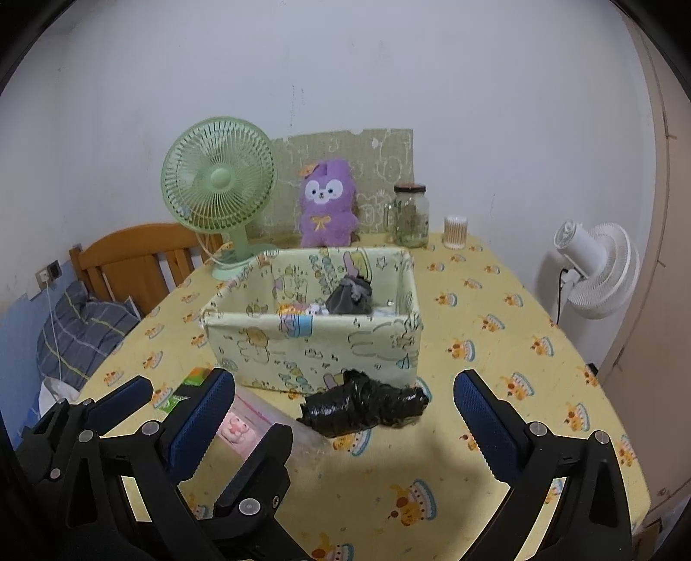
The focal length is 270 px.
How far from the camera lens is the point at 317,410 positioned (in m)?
0.20

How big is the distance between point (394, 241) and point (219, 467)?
1.882ft

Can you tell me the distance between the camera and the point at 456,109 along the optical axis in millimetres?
500

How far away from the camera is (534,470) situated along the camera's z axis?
0.148ft

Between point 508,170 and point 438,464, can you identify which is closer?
point 438,464

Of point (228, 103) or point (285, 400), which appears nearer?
point (285, 400)

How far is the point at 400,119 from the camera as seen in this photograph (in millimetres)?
535

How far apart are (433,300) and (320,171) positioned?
0.41 meters

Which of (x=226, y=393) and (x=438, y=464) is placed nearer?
(x=226, y=393)

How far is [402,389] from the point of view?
0.20 m

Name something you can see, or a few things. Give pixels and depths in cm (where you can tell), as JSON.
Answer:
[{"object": "purple plush rabbit", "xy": [328, 203], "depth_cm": 56.5}, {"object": "white floor fan", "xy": [598, 270]}, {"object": "pale green fabric basket", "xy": [311, 341], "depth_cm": 21.1}, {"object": "glass jar", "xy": [410, 216]}, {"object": "cotton-swab pot", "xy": [456, 227], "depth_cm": 54.0}, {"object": "wooden chair", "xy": [134, 259], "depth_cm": 75.4}]

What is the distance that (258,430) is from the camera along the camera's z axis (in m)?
0.19

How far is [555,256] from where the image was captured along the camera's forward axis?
65.2 centimetres

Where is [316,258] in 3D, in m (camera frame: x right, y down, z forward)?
(-0.034, -0.047, 0.332)

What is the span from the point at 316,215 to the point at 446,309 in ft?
1.17

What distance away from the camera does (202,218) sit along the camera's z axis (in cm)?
40.9

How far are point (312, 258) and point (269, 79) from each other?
55.3 centimetres

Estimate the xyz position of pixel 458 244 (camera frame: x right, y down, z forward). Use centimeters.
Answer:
(26.3, -11.8, 56.0)
